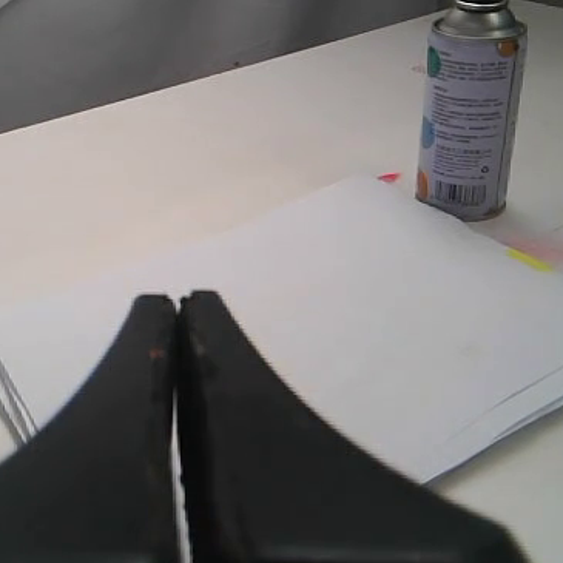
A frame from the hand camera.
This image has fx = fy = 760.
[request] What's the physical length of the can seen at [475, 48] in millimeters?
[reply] 145 mm or so.
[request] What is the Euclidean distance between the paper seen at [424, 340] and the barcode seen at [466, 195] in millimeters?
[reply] The distance is about 148 mm.
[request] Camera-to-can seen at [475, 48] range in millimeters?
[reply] Approximately 480 mm.
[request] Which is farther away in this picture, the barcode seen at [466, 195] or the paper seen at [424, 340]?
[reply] That's the barcode.
